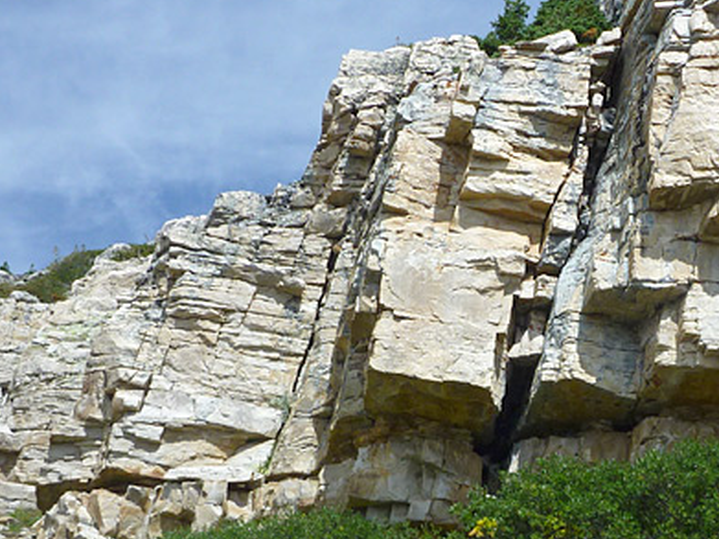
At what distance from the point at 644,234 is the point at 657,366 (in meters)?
2.86

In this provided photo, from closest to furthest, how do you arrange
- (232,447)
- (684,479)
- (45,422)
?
(684,479)
(232,447)
(45,422)

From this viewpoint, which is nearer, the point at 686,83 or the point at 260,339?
the point at 686,83

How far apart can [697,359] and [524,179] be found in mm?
6678

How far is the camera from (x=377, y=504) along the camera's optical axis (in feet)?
74.5

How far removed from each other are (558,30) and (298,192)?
10.3 metres

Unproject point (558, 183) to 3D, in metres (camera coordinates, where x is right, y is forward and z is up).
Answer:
(4.87, 22.98, 2.12)

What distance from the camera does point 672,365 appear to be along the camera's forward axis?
18.5 meters

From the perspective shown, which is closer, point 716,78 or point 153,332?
point 716,78

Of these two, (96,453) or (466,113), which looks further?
(96,453)

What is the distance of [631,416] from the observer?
69.5 ft

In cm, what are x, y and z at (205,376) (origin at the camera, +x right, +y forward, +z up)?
(-448, 2932, -321)

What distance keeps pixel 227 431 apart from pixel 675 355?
14.6 meters

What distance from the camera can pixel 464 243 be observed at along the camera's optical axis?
22.5 meters

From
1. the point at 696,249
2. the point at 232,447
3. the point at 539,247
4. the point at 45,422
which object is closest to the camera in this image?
the point at 696,249

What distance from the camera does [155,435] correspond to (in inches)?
1104

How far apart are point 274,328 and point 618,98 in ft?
42.0

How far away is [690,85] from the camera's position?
1964cm

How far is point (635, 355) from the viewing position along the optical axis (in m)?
20.2

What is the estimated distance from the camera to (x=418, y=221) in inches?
925

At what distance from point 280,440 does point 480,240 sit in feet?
30.2

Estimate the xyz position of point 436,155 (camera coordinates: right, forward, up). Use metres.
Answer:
(2.01, 24.31, 2.88)

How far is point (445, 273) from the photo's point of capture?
71.9 ft
